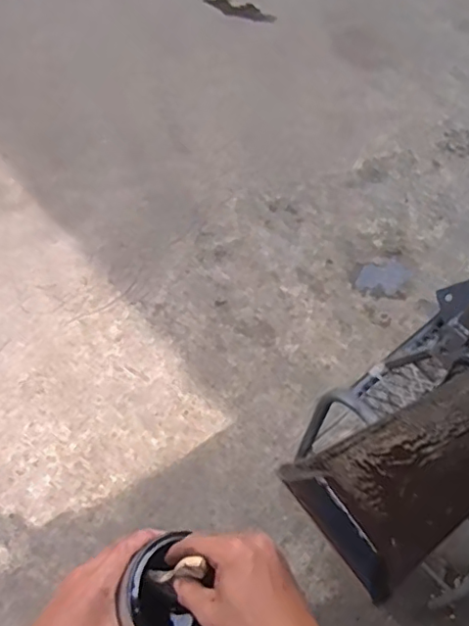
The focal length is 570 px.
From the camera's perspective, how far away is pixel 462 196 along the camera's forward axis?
2299 millimetres

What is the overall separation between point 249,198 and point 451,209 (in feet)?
2.607

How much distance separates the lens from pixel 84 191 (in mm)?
2189

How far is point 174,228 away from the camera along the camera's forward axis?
6.880 feet

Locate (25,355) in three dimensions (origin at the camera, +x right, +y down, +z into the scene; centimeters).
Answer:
(-61.7, 12.8, 173.2)

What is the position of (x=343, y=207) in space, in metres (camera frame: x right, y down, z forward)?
(0.421, -0.404, 2.221)

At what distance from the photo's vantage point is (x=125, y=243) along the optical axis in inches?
81.02

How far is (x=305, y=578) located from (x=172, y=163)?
5.266ft

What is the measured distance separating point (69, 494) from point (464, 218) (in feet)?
5.680

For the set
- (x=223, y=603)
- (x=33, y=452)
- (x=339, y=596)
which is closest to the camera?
(x=223, y=603)

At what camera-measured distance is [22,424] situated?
160.5cm

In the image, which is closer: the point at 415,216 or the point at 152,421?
the point at 152,421

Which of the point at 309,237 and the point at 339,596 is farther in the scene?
the point at 309,237

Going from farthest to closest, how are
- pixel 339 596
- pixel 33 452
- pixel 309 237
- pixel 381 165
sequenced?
pixel 381 165 → pixel 309 237 → pixel 33 452 → pixel 339 596

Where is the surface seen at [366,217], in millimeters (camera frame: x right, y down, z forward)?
(503, -358, 2177)

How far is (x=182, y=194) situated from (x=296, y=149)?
561 mm

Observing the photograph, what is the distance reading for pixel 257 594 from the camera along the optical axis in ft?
1.236

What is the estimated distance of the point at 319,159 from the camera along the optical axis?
240.5 centimetres

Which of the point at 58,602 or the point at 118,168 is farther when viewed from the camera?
the point at 118,168

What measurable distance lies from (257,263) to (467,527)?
108.0cm

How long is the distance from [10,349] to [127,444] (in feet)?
1.603

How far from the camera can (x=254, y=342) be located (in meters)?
1.769

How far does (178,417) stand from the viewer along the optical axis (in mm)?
1604
